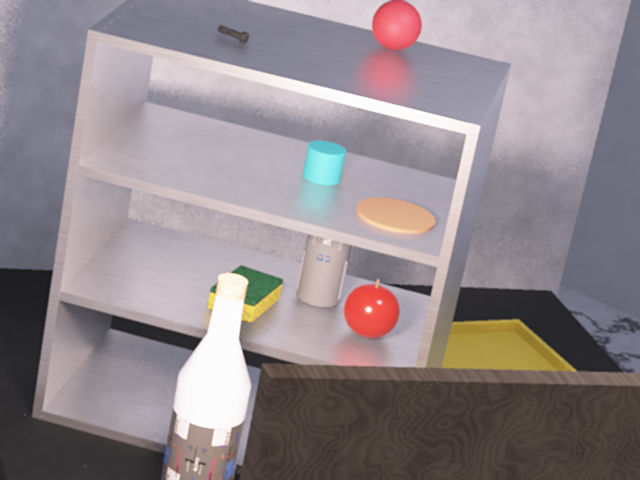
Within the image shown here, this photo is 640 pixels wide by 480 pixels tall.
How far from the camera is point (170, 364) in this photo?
252.8 cm

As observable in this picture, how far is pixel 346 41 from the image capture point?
2.32 m

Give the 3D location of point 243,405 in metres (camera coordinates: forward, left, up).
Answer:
(2.114, 0.079, -0.171)

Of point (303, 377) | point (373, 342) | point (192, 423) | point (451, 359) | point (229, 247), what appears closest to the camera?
point (303, 377)

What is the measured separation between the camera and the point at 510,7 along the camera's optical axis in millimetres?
2786

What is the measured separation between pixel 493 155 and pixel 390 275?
224mm

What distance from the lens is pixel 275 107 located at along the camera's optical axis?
9.005ft

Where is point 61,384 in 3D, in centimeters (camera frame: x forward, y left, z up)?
(241.6, 30.5, -17.1)

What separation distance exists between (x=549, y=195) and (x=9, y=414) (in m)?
0.93

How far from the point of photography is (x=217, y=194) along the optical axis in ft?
7.34

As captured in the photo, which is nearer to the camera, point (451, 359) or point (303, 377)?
point (303, 377)

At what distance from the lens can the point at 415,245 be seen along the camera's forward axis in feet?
7.24

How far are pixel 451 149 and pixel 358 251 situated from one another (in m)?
0.19

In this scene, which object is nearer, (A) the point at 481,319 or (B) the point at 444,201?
(B) the point at 444,201

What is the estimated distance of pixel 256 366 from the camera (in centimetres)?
259.3

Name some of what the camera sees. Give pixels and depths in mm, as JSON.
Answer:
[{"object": "coaster", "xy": [395, 215], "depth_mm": 2267}, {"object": "cylinder", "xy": [324, 162], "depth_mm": 2314}]

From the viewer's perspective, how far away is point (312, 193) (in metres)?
2.29

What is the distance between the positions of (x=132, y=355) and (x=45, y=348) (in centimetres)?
21.8
